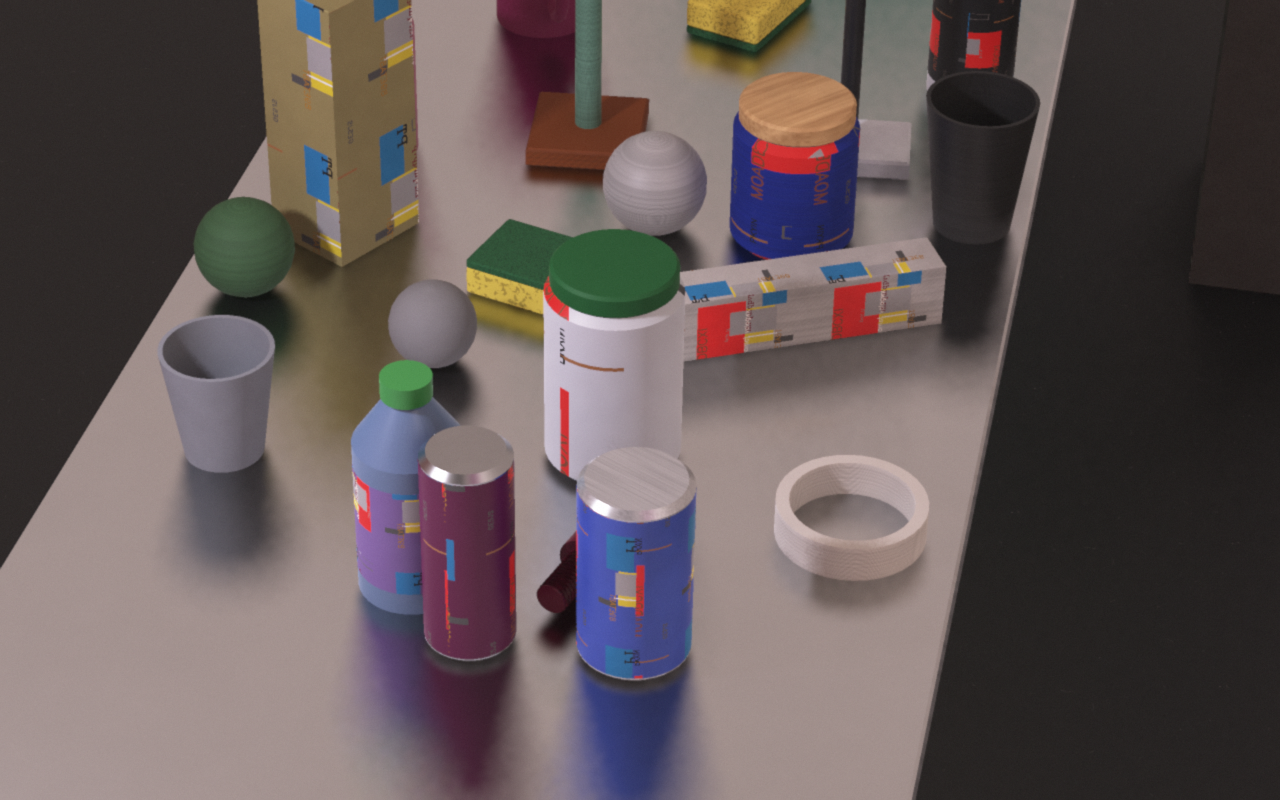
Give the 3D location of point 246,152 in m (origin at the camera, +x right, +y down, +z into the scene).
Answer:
(-0.474, -0.298, 3.611)

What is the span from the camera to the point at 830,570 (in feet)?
5.808

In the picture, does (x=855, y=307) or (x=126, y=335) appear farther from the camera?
(x=126, y=335)

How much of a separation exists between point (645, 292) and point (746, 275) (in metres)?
0.201

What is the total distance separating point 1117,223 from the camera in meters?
3.509

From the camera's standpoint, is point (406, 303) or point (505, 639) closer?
point (505, 639)

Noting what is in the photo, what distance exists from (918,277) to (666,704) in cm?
41.3

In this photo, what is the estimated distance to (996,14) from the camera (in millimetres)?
2173

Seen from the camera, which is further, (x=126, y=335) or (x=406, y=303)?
(x=126, y=335)

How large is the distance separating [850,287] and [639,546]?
378 millimetres

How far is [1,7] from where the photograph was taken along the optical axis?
12.776 feet

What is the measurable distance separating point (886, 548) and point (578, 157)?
0.493 metres

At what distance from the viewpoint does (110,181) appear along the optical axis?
355.3 centimetres

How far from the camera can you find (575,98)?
7.062ft

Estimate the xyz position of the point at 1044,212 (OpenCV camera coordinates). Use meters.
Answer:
(0.476, -0.221, 3.526)

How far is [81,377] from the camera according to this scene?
3.230 metres

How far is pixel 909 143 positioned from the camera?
84.70 inches
